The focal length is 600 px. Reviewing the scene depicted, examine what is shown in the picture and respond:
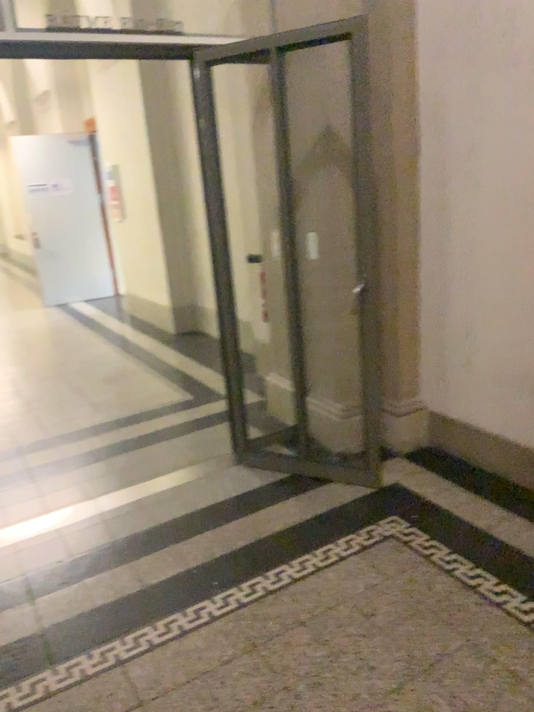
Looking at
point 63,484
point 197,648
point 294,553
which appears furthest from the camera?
point 63,484

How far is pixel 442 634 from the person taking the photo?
2.01 meters

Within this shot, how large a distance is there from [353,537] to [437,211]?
162 centimetres

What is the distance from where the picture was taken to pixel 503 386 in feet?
9.39

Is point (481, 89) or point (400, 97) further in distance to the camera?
point (400, 97)

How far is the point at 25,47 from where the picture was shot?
100 inches

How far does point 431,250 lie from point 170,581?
2003 mm

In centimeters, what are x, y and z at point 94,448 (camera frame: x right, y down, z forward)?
(-106, 62, 371)

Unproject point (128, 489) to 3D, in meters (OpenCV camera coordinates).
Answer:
(-0.73, 0.75, 3.17)

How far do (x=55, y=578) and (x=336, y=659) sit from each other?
1214 millimetres

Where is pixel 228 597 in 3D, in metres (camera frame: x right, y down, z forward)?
(-0.14, 0.95, 2.27)

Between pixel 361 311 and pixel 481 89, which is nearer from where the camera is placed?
pixel 481 89

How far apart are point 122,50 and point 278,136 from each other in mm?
866

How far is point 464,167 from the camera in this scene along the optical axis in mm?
2779

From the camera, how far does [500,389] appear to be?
2881mm

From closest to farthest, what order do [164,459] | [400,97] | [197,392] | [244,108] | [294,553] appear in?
1. [294,553]
2. [400,97]
3. [164,459]
4. [244,108]
5. [197,392]

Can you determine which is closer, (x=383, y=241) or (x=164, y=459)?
(x=383, y=241)

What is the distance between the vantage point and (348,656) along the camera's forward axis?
1.96 meters

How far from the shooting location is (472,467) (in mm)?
3088

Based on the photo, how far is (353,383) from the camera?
327cm

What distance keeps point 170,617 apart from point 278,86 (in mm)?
2355

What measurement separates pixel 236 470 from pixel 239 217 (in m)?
2.22

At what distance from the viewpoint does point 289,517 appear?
9.10 feet
